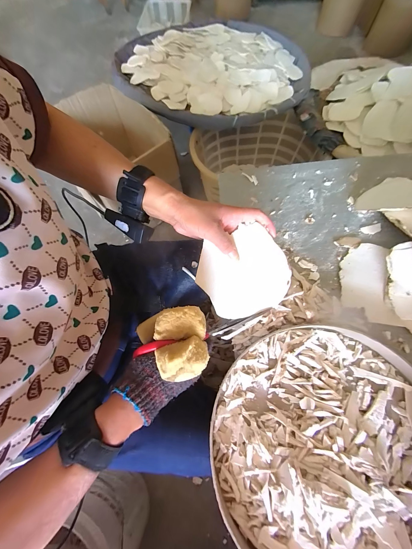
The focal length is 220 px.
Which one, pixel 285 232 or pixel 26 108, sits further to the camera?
pixel 285 232

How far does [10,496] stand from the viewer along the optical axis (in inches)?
7.31

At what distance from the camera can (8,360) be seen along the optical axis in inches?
6.04

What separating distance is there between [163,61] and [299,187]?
1086 mm

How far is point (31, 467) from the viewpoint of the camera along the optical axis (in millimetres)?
204

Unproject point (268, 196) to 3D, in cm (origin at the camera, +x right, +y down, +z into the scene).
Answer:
(13.6, -16.8, 47.6)

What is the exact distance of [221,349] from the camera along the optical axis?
54.2cm

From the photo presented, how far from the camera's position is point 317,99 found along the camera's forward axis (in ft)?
3.219

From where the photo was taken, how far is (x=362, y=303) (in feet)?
1.216

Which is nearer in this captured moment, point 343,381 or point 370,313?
point 343,381

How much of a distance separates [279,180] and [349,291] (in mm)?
275

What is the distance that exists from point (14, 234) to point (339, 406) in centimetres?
40.8

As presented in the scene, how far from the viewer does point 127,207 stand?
314mm

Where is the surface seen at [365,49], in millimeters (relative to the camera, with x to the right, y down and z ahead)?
(1155, -1634, 1597)

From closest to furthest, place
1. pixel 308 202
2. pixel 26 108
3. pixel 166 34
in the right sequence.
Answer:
pixel 26 108
pixel 308 202
pixel 166 34

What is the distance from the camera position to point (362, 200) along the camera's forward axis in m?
0.448

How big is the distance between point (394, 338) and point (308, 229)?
0.231 metres

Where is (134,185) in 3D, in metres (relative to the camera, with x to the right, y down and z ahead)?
(-0.092, -0.115, 0.284)

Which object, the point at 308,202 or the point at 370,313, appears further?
the point at 308,202

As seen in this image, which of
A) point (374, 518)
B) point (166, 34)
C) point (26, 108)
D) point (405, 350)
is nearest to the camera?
point (26, 108)

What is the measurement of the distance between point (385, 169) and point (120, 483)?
3.330ft

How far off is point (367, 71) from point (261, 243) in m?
1.211

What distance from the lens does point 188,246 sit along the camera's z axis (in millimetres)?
497
